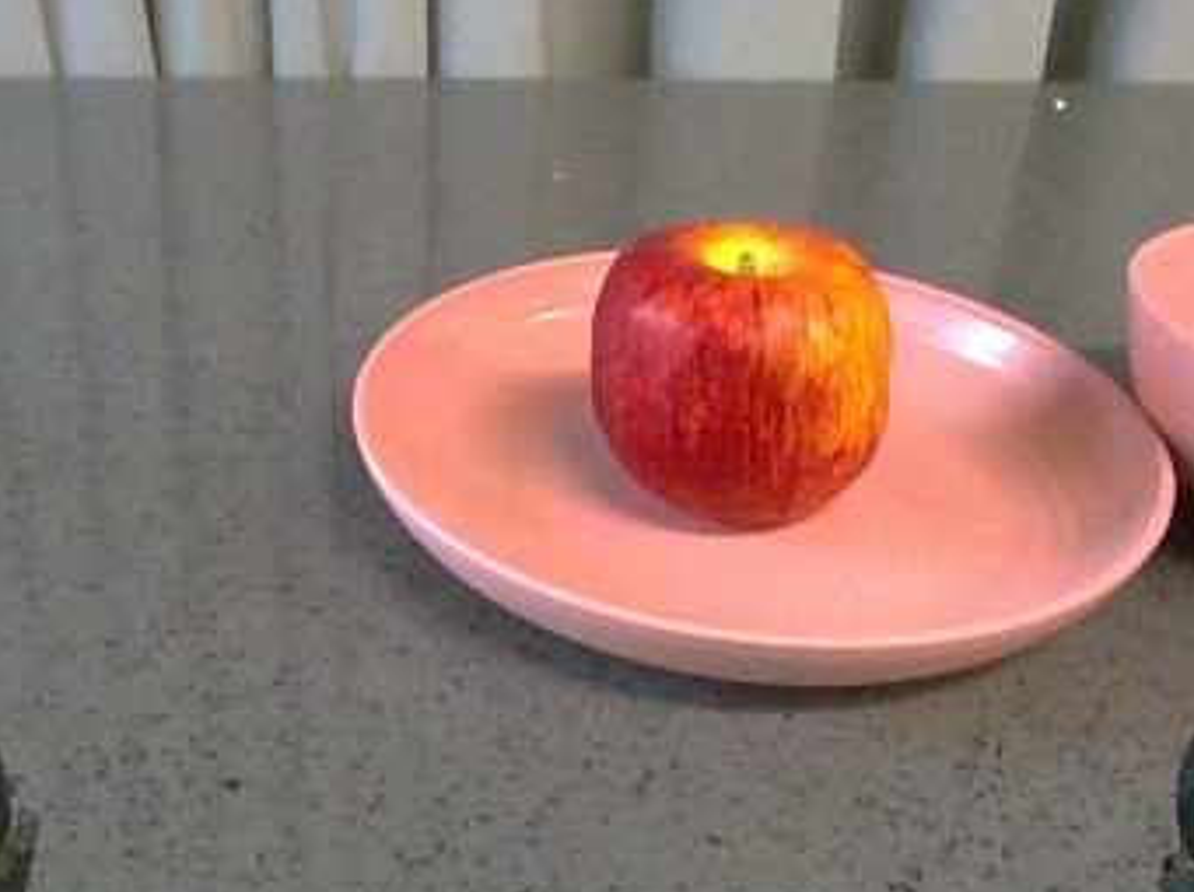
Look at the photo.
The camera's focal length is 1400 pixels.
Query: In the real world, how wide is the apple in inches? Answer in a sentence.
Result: The physical width of the apple comes out to 2.6 inches.
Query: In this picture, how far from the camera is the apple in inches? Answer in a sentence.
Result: The image puts the apple at a depth of 11.7 inches.
